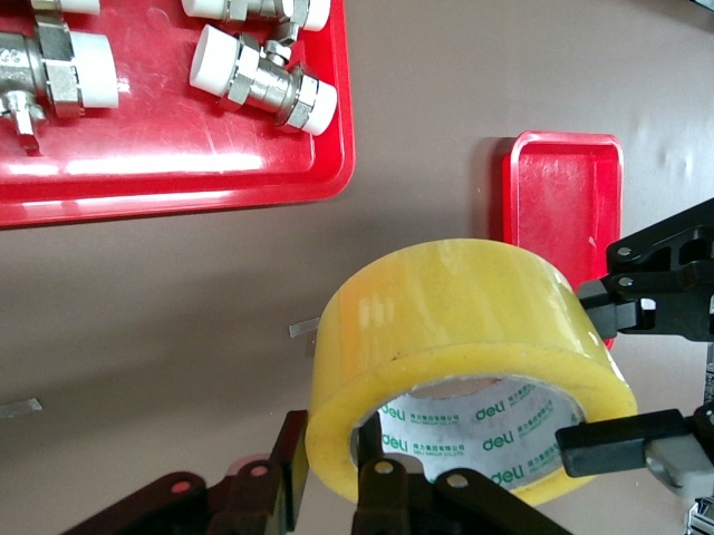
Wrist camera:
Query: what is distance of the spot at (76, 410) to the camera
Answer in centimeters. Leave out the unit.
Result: 30.3
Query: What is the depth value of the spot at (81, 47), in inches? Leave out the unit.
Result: 9.5
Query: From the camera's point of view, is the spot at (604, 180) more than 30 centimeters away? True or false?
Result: True.
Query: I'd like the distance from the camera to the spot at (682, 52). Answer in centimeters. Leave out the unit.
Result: 80.7
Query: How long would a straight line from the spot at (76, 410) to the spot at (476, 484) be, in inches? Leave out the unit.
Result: 12.0
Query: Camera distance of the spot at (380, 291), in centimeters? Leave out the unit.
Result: 14.8
